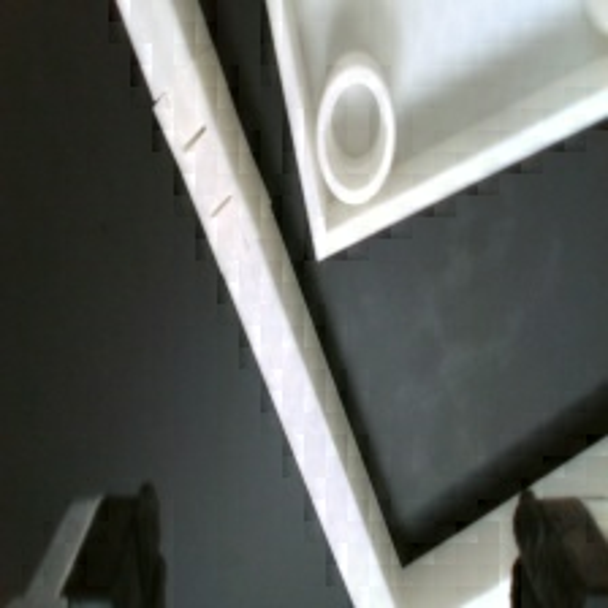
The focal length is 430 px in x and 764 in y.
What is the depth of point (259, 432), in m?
0.25
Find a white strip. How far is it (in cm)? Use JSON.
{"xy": [259, 299], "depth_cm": 20.0}
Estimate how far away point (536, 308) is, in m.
0.22
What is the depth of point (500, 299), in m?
0.22
